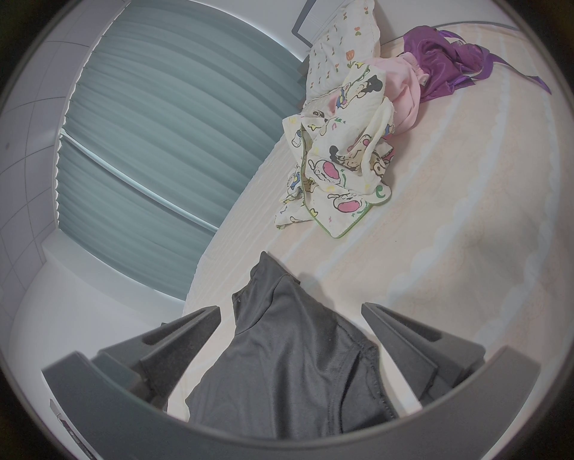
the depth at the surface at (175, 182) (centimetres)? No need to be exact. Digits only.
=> 125
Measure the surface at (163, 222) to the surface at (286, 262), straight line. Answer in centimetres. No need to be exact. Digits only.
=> 177
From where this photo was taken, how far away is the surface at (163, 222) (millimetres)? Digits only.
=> 1411
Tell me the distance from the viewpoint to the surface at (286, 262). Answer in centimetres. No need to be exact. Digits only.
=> 26
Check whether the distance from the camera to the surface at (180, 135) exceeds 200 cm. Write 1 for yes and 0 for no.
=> 0
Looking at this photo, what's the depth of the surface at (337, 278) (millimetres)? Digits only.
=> 166
